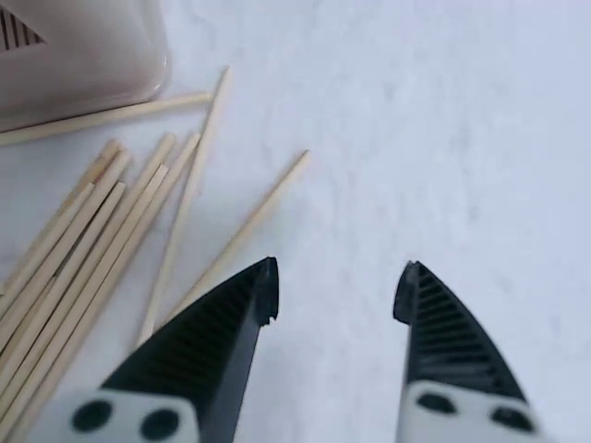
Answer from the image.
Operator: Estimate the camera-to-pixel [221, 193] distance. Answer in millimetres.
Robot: Approx. 209 mm.
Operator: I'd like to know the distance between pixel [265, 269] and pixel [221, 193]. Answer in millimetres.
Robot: Approx. 89 mm.
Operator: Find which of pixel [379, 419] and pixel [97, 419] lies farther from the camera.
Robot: Pixel [379, 419].
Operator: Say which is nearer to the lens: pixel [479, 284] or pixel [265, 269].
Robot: Pixel [265, 269].
